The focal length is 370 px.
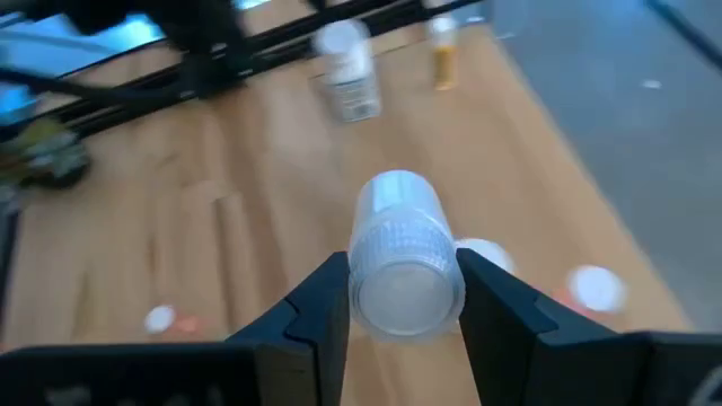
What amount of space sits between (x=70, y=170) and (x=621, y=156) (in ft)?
5.237

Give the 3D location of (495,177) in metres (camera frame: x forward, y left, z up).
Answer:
(0.317, -0.110, 0.023)

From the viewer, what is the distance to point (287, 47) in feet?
2.062

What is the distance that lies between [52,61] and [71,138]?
334 mm

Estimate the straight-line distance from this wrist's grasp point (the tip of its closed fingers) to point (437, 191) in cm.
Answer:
21.9

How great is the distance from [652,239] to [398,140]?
4.113 feet

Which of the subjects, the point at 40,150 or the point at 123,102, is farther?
the point at 123,102

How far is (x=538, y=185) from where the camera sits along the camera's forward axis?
30.7 cm

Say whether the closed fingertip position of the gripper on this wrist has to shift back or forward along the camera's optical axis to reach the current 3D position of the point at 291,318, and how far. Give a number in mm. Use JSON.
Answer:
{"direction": "back", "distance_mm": 44}

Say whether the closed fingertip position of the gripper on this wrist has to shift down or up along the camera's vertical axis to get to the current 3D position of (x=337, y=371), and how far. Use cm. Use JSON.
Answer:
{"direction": "down", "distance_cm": 2.0}

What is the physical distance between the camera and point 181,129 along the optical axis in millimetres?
601

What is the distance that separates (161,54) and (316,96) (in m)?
0.343

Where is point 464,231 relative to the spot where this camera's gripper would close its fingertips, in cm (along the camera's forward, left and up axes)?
(19.2, -6.8, -0.4)

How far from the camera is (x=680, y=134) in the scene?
4.395 ft

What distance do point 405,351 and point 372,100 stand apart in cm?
27.2

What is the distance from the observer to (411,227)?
10.1 centimetres

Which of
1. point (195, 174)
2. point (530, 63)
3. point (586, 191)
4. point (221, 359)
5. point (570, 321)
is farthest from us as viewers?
point (530, 63)

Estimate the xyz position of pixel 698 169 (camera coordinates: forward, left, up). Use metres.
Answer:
(1.274, -1.161, 0.123)

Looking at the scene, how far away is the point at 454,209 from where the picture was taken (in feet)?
1.019

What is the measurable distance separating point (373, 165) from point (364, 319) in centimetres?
25.4

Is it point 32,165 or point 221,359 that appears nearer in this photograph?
point 221,359

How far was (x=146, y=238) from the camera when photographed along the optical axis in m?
0.520

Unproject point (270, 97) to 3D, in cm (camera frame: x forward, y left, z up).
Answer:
(59.9, 16.4, 17.6)

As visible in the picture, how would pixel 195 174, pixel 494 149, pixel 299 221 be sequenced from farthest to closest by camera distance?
pixel 195 174 > pixel 299 221 > pixel 494 149

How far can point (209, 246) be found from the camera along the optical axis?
0.499 metres

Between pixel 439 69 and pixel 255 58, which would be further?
pixel 255 58

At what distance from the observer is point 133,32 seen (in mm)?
724
